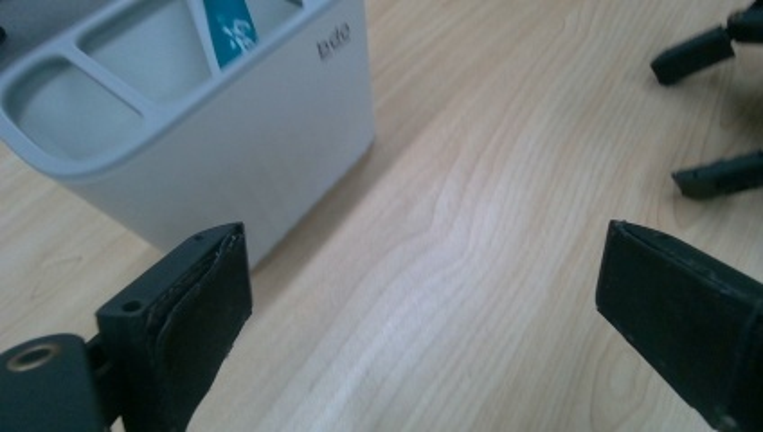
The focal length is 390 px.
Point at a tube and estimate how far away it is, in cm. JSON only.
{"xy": [229, 27], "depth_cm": 16.6}
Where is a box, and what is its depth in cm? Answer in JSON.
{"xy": [198, 126], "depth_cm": 13.9}
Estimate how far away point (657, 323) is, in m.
0.078
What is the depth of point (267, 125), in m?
0.166
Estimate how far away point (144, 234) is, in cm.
16.2
